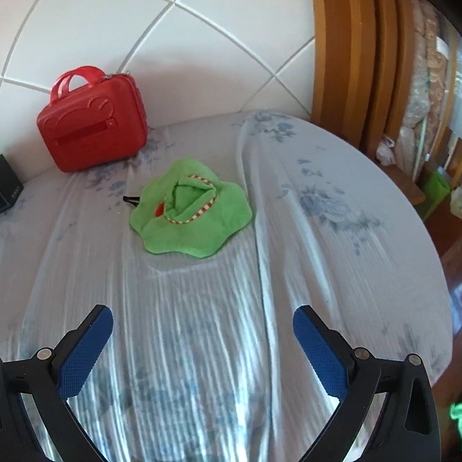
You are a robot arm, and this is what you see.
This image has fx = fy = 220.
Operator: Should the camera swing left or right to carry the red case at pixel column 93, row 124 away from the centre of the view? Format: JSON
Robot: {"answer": "right"}
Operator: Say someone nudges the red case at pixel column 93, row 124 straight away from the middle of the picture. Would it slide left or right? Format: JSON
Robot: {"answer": "left"}
